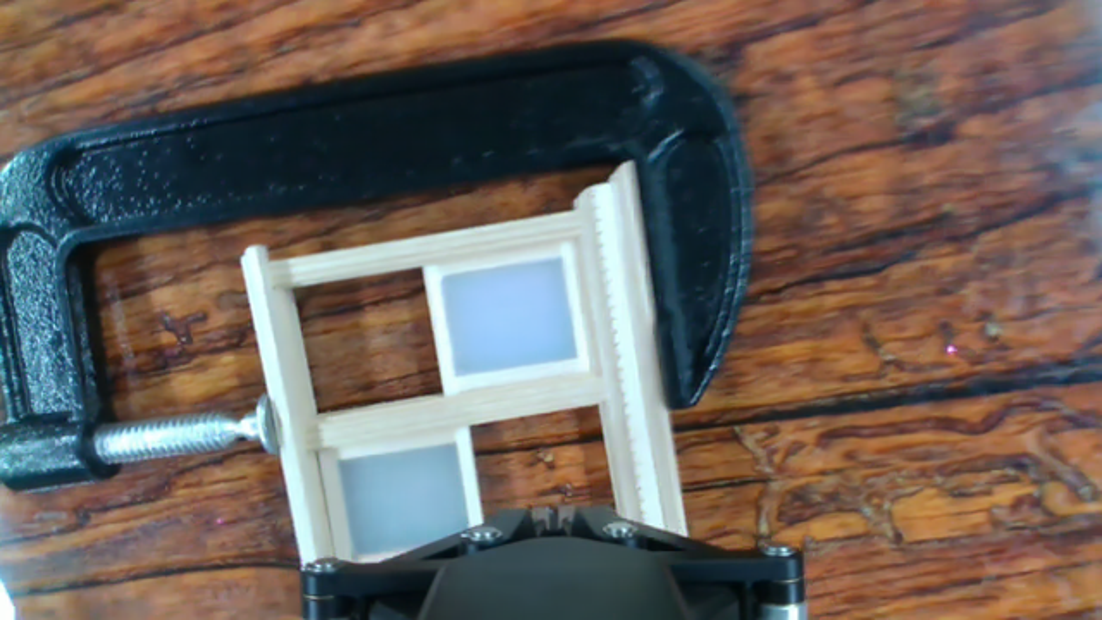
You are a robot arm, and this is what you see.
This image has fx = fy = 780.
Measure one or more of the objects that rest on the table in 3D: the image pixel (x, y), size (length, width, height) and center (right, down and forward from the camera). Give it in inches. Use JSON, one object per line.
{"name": "wooden miniature window frame", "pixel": [600, 241], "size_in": [5.8, 5.1, 1.1], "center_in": [-1.2, 1.1, 11.8]}

